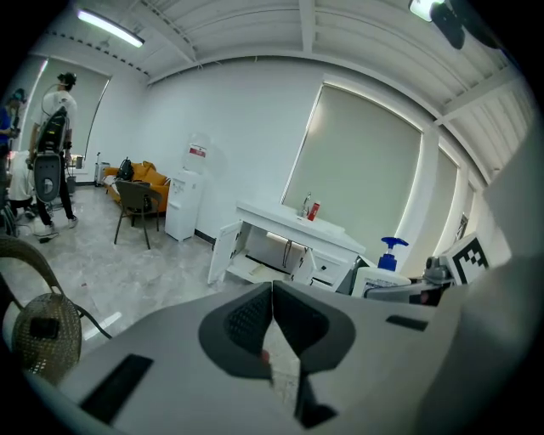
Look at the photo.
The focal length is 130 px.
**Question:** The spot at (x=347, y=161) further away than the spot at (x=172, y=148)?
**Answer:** No.

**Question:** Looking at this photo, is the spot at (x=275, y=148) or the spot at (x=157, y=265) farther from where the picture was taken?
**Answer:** The spot at (x=275, y=148).

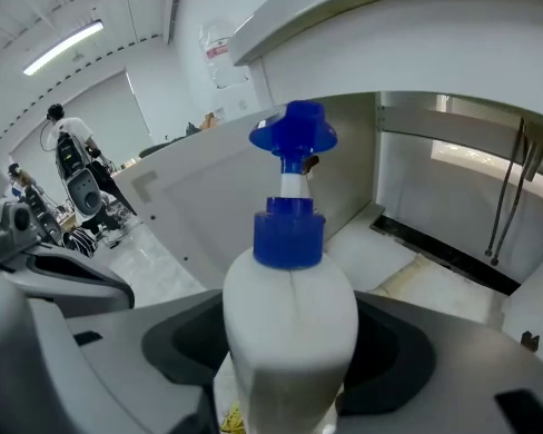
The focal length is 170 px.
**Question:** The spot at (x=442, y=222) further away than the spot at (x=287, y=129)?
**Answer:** Yes.

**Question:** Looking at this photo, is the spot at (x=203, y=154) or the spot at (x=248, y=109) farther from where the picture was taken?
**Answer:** The spot at (x=248, y=109).

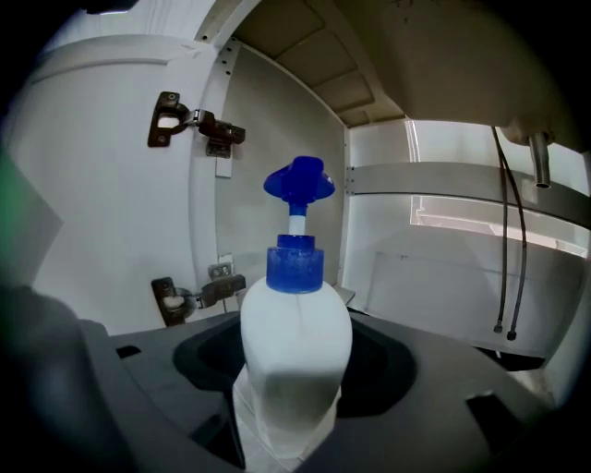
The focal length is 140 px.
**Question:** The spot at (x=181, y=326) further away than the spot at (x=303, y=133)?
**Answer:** No.

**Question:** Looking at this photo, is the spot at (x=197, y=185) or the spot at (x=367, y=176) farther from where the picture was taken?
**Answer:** The spot at (x=367, y=176).

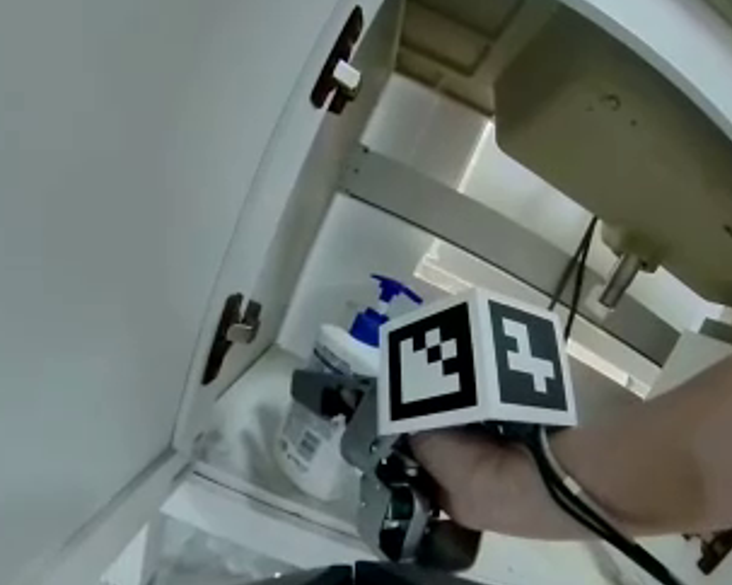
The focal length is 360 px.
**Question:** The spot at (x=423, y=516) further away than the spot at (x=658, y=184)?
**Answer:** No.

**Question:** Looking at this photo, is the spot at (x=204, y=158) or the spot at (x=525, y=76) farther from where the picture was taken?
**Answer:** The spot at (x=525, y=76).

